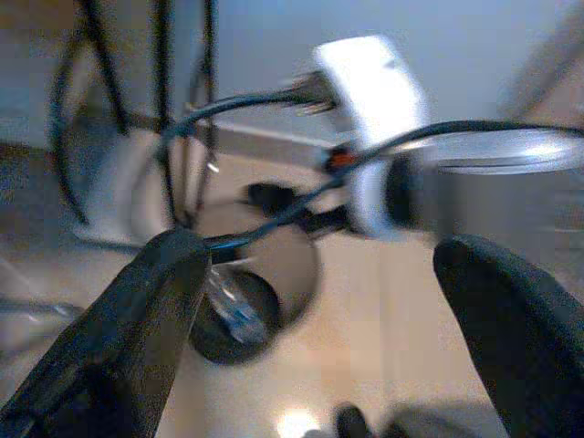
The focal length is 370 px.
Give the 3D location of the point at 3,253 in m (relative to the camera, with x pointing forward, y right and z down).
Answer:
(0.811, -0.639, 0.076)

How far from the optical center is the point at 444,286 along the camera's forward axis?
10.1cm

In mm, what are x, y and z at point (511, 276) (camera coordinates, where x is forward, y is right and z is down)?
(73, 43, 12)

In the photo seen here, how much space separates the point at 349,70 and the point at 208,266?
0.435 feet

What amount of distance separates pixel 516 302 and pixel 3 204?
3.400 feet

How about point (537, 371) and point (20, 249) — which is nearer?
point (537, 371)

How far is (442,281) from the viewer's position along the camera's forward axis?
0.337 ft

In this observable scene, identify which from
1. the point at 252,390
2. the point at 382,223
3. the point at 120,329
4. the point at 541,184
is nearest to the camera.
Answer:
the point at 120,329

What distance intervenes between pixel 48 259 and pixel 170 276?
0.910m

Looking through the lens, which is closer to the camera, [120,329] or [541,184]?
[120,329]

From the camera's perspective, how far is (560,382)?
60mm

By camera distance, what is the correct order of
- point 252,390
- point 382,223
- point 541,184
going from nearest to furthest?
1. point 541,184
2. point 382,223
3. point 252,390

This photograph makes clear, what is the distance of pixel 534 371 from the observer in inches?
2.60

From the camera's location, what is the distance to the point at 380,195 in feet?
0.657

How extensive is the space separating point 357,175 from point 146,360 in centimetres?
15.2

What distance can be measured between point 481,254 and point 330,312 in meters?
0.768

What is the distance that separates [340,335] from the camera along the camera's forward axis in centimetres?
80.8

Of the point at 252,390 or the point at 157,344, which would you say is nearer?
the point at 157,344

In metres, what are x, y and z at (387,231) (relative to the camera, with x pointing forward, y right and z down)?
(0.212, 0.053, 0.007)

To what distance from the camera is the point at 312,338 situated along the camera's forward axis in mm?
799

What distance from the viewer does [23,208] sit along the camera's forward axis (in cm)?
83.6

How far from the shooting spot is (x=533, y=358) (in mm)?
66
